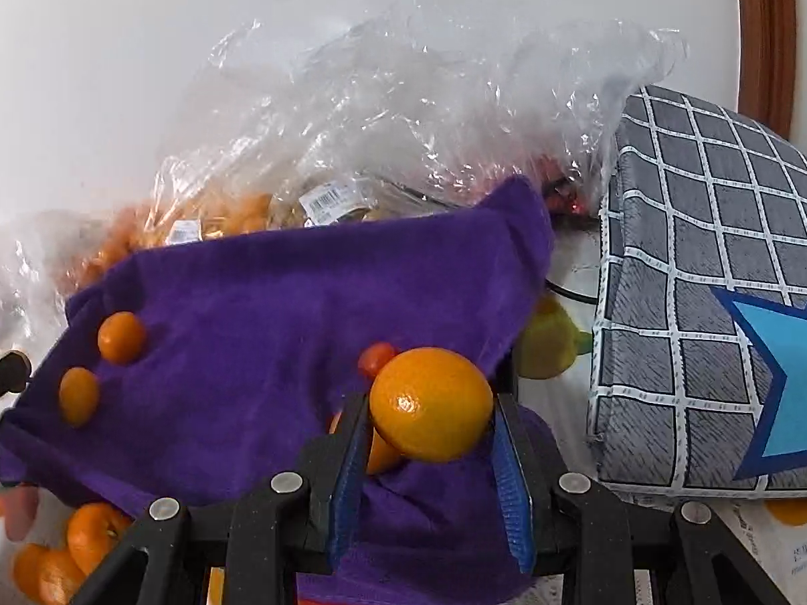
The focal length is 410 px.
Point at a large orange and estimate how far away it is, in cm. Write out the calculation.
Position in the image: (431, 404)
Endpoints: (384, 366), (478, 442)
Size in pixels = √((478 − 384)² + (442 − 366)²) = 121 px
Real size ≈ 3.3 cm
Depth = focal length × real size ÷ size in pixels = 410 × 3.3 ÷ 121 = 11.2 cm
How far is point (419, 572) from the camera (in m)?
0.106
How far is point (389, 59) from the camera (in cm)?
29.4
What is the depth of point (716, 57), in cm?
33.7
